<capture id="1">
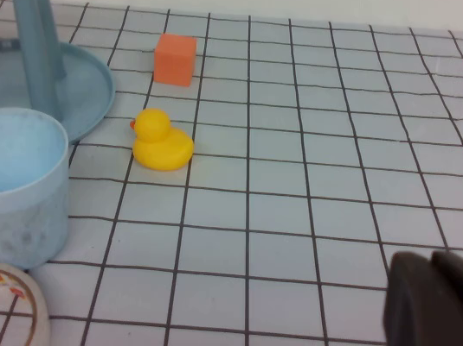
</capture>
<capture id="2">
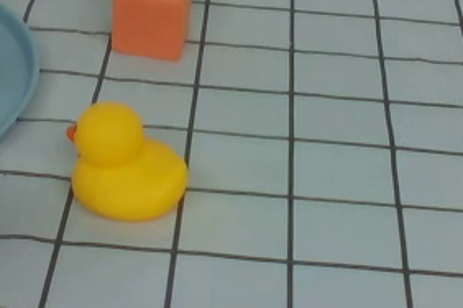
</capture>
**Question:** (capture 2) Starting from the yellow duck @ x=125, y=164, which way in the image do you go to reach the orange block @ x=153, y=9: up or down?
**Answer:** Up.

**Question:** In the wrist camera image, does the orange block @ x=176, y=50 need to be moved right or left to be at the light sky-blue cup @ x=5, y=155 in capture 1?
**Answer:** Left.

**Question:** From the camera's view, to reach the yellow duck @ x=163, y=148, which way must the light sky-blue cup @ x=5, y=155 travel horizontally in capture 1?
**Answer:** Right.

